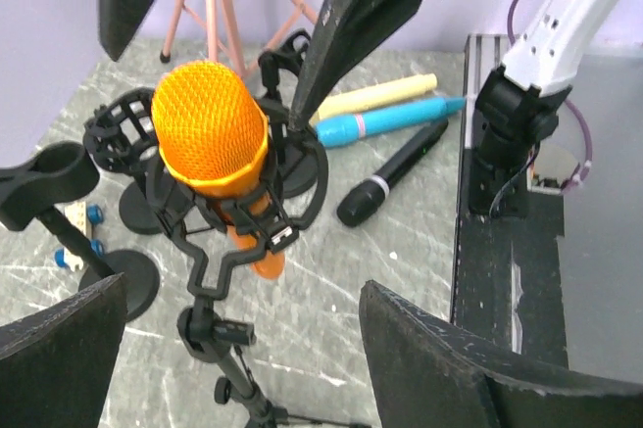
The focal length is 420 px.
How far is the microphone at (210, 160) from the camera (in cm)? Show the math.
Real span ≈ 4.6 cm
Opposite edges: (179, 182), (267, 121)
Span in the image = √((267 − 179)² + (182 − 121)²) = 107 px
Distance = focal length × real span / span in the image = 420 × 4.6 / 107 = 18.1 cm
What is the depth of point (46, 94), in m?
0.761
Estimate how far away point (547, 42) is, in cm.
43.0
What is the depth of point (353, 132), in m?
0.627
